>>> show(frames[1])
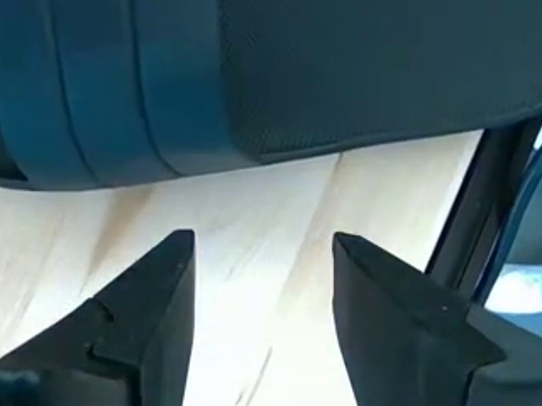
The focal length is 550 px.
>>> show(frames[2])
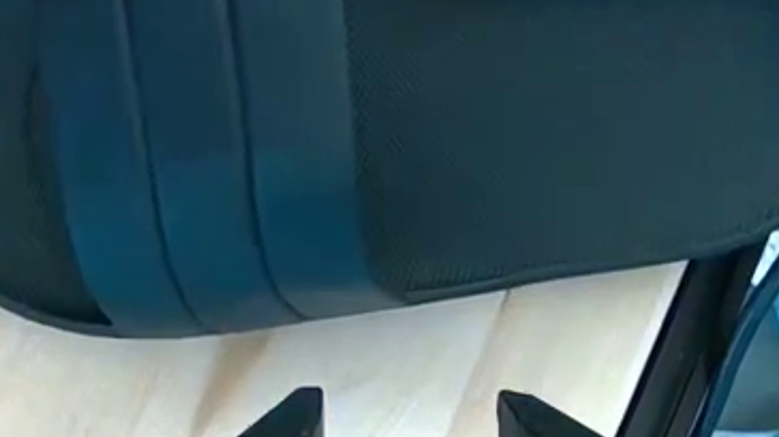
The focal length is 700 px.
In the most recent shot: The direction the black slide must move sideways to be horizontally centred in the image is right.
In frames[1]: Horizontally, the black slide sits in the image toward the left.
